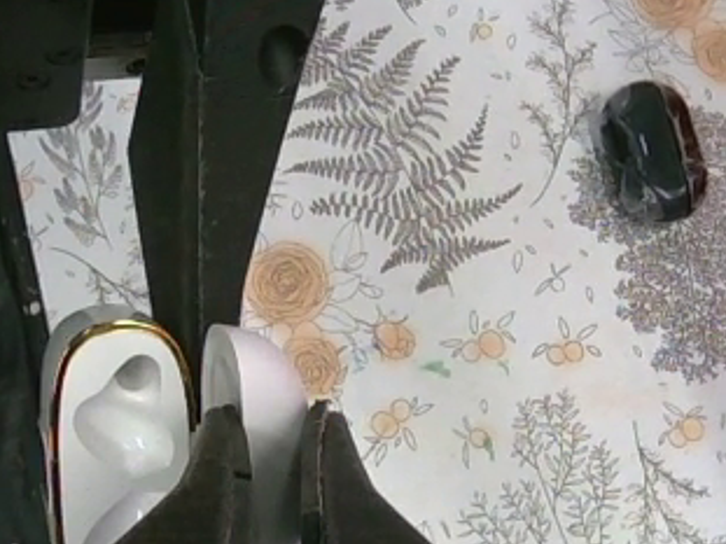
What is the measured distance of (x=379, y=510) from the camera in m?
0.099

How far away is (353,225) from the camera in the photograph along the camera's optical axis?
436 mm

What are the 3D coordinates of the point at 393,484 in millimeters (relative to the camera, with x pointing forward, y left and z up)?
(406, -13, -94)

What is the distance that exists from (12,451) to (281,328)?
0.137 m

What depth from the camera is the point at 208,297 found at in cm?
15.0

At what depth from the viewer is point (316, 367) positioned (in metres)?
0.419

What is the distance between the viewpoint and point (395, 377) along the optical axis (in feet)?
1.372

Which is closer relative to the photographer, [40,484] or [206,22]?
[206,22]

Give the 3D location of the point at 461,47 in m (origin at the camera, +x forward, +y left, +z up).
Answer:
(0.460, -0.047, 0.110)

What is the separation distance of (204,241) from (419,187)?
0.302m

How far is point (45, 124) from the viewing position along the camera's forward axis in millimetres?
181

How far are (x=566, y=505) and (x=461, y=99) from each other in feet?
0.643

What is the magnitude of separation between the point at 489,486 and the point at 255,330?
0.415ft

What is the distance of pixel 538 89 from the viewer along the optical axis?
454 mm

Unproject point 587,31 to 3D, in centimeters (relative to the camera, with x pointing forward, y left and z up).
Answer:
(46.2, -10.9, 11.7)

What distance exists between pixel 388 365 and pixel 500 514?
0.082 meters

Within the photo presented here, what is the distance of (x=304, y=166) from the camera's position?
44.4 centimetres

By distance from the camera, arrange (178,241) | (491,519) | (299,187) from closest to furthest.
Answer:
(178,241) → (491,519) → (299,187)

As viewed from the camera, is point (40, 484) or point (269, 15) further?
point (40, 484)

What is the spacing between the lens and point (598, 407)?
41.5 cm

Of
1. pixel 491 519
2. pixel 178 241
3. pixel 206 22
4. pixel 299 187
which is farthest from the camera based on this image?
pixel 299 187

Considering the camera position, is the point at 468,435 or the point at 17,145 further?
the point at 17,145
